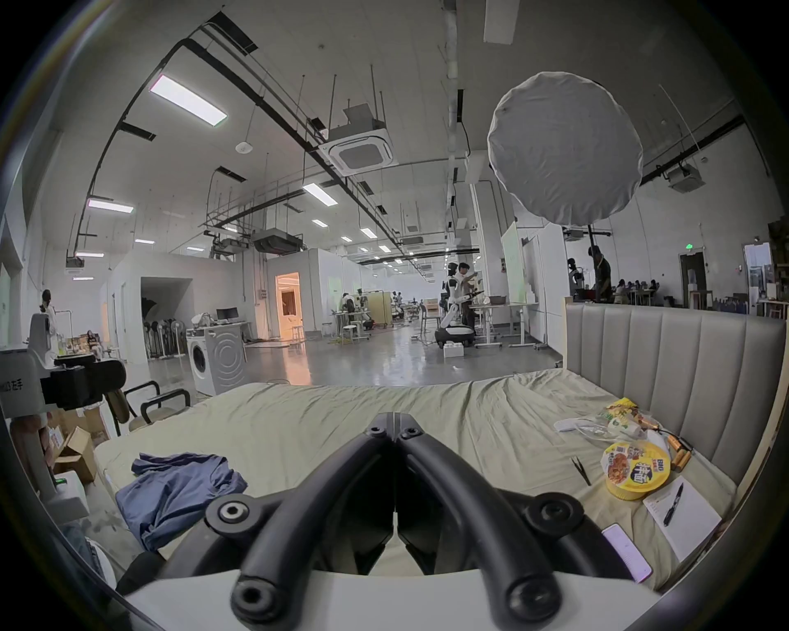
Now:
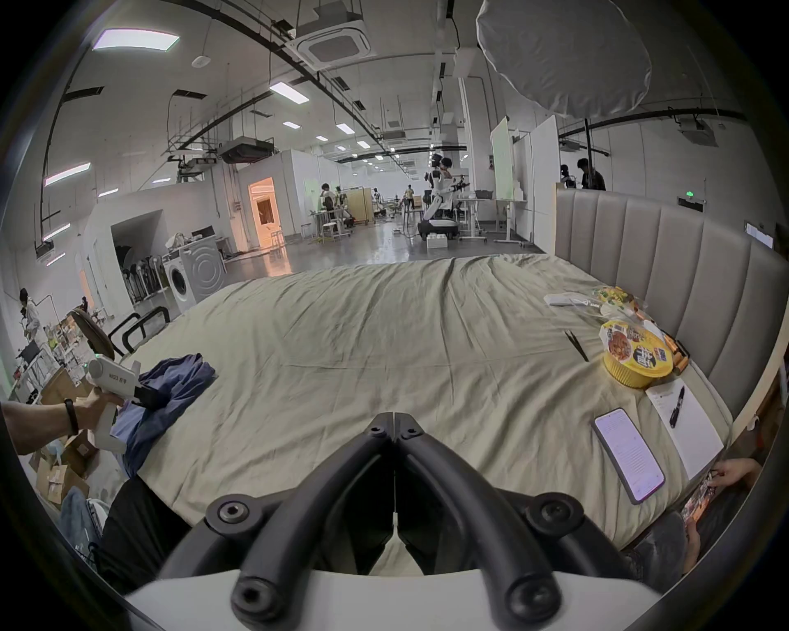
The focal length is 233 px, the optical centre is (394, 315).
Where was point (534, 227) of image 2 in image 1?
[546, 329]
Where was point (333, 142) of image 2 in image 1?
[357, 244]
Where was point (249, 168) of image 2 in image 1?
[278, 259]
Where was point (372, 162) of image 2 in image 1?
[392, 264]
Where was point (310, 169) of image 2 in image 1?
[334, 269]
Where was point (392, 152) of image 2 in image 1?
[411, 256]
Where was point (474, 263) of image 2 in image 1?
[490, 387]
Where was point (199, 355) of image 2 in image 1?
[224, 459]
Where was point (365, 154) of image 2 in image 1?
[385, 257]
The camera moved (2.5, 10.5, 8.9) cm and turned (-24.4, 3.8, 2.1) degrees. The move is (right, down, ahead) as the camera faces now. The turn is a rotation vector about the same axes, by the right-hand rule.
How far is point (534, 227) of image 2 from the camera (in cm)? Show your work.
Match in image 1: (546, 329)
Lens distortion: too large to triangulate
Depth ≈ 291.6 cm
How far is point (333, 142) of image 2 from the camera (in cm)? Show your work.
Match in image 1: (357, 244)
Lens distortion: too large to triangulate
Depth ≈ 600.3 cm
